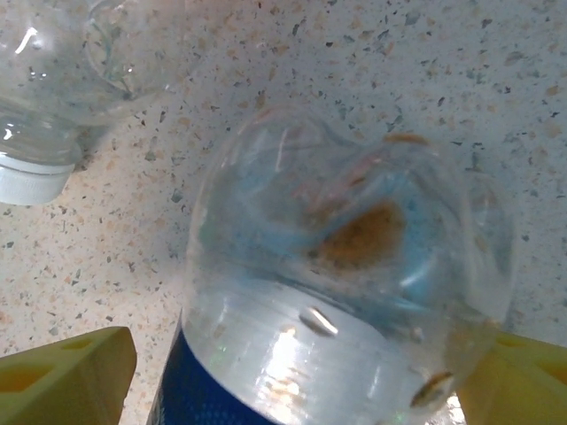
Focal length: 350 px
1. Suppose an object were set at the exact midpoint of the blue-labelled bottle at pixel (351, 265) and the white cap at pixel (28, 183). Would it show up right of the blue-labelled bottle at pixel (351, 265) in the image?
No.
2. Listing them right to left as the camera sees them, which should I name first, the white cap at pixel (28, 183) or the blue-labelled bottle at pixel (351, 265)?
The blue-labelled bottle.
